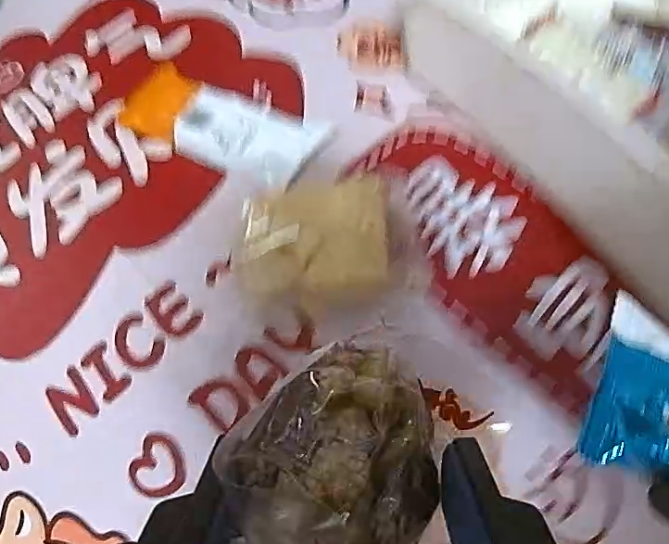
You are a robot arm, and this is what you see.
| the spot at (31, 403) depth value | 26.5 cm. |
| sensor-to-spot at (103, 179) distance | 32.9 cm. |
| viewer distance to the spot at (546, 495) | 23.0 cm. |
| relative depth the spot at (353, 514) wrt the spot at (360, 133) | -23.0 cm. |
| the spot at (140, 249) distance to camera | 30.3 cm. |
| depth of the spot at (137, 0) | 41.9 cm. |
